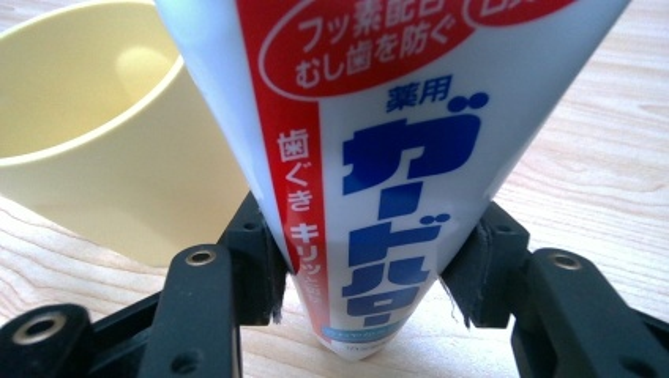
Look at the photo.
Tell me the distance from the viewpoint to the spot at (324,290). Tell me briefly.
The spot at (324,290) sits about 82 mm away.

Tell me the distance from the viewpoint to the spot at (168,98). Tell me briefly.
The spot at (168,98) sits about 101 mm away.

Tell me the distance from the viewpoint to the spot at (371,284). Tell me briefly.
The spot at (371,284) sits about 80 mm away.

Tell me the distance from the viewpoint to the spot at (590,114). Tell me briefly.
The spot at (590,114) sits about 211 mm away.

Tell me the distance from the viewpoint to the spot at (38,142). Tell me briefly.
The spot at (38,142) sits about 143 mm away.

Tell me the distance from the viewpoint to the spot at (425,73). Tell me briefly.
The spot at (425,73) sits about 40 mm away.

